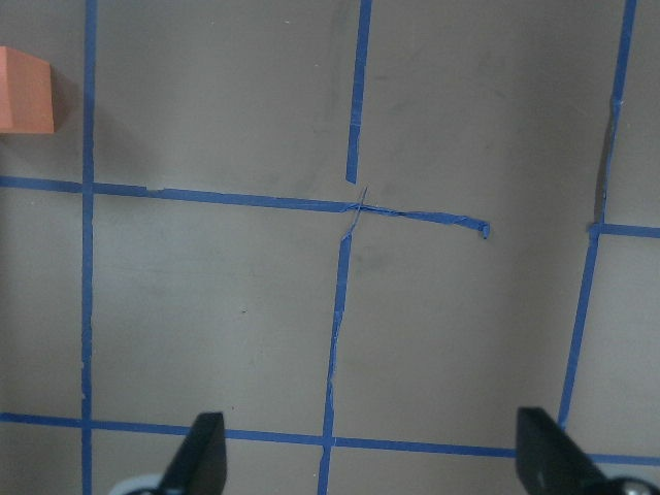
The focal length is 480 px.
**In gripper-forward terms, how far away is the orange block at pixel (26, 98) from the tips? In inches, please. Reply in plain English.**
The along-axis distance from the fingertips to the orange block at pixel (26, 98) works out to 10.1 in.

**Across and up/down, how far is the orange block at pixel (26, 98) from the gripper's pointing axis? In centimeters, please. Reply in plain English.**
To line the gripper up with the orange block at pixel (26, 98) in its own frame, it should move 27.2 cm to the left and 15.9 cm up.

